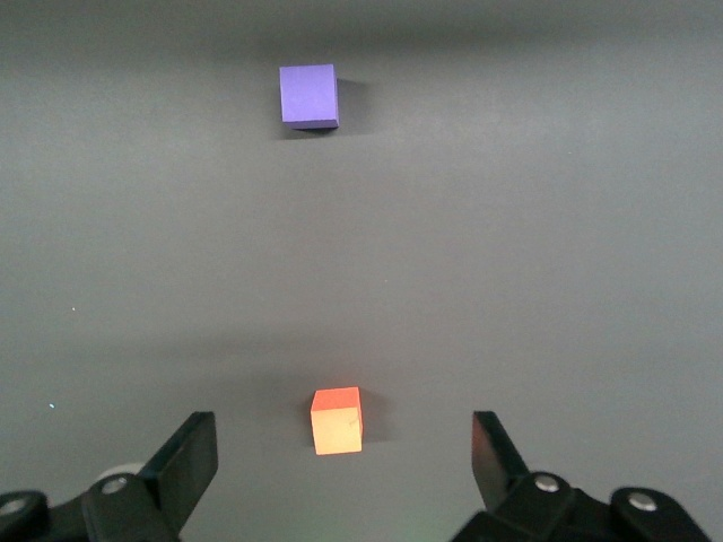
To fit around the orange block located at x=334, y=407, the fingers should spread 6.2 centimetres.
To fit around the purple block located at x=310, y=106, the fingers should spread 6.1 centimetres.
Measured from the camera, the orange block located at x=334, y=407 is 56.4 centimetres away.
